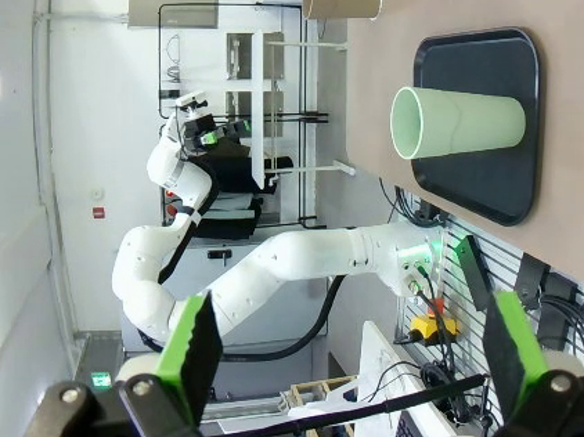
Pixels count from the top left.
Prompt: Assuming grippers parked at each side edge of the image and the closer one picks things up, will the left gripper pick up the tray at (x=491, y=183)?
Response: No.

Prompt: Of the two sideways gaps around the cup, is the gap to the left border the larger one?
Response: Yes.

